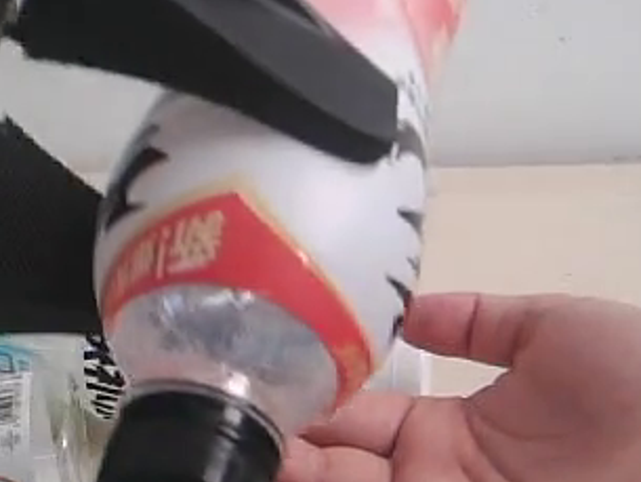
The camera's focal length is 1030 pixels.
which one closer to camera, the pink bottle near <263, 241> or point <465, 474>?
The pink bottle near <263, 241>.

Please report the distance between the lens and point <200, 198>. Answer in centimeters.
16.3 centimeters.

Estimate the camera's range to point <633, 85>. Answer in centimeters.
67.3 centimeters.

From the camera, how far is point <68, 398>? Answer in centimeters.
41.4 centimeters.

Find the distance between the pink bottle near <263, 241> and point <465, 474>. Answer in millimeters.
120 millimeters.

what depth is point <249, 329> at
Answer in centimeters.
15.7 centimeters.

